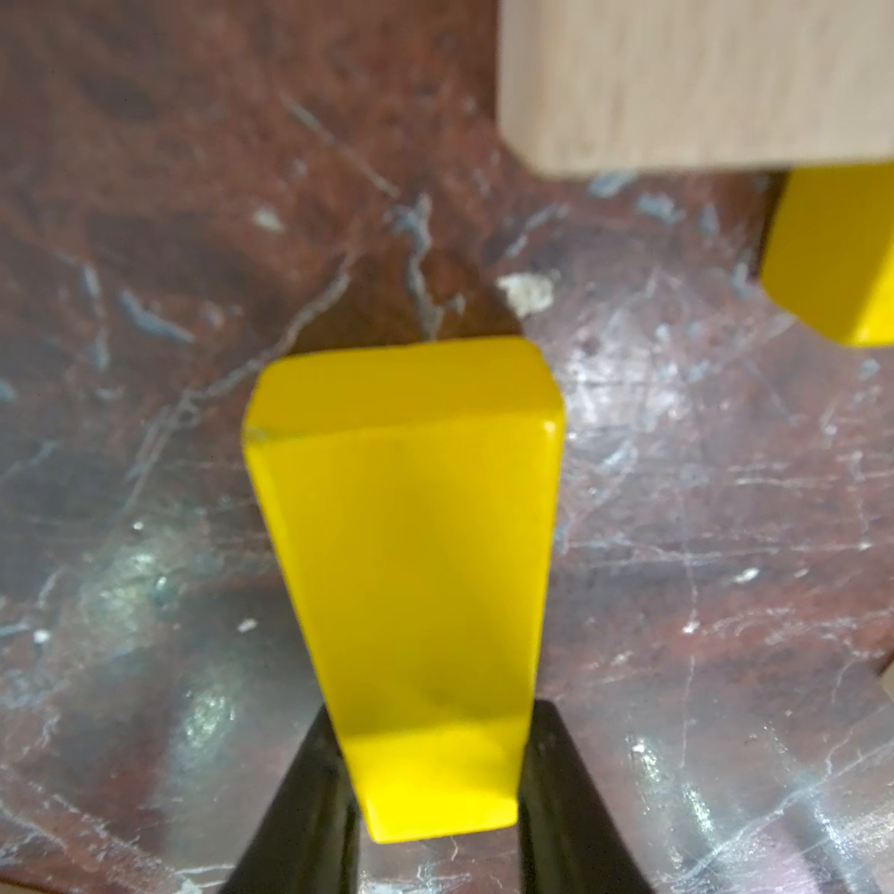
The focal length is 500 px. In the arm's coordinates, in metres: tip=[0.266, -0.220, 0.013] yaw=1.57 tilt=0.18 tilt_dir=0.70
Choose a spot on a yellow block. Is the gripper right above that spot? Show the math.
Yellow block: pixel (430, 582)
Going straight down, the gripper lands at: (440, 728)
Gap right in the image ≈ -0.003 m
Gap up in the image ≈ 0.052 m
Image right, in the arm's axes = (cos(yaw), sin(yaw)) = (cos(1.57), sin(1.57)) = (0.001, 1.000)
Image up, in the arm's axes = (-sin(yaw), cos(yaw)) = (-1.000, 0.001)
Move = gap right · image right + gap up · image up = -0.003 · (0.001, 1.000) + 0.052 · (-1.000, 0.001) = (-0.052, -0.003) m
Goal = tip + move = (0.266, -0.220) + (-0.052, -0.003) = (0.214, -0.223) m
Distance to move = √((-0.052)² + (-0.003)²) = 0.052 m
Lined up (within 0.02 m)? 0.052 ≥ 0.02, so no
